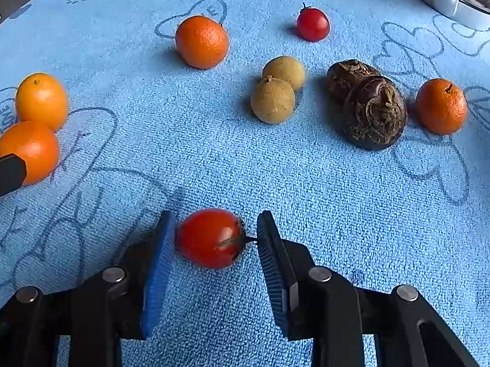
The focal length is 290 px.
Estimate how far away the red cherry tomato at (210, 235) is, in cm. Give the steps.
Actual size ≈ 2.5 cm
Edges: (210, 208), (210, 268)
Size in the image = 268 − 208 = 60 px
Distance from the camera = focal length × actual size ÷ size in the image = 290 × 2.5 ÷ 60 = 12.1 cm
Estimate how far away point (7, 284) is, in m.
0.11
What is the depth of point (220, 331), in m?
0.10
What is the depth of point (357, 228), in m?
0.13
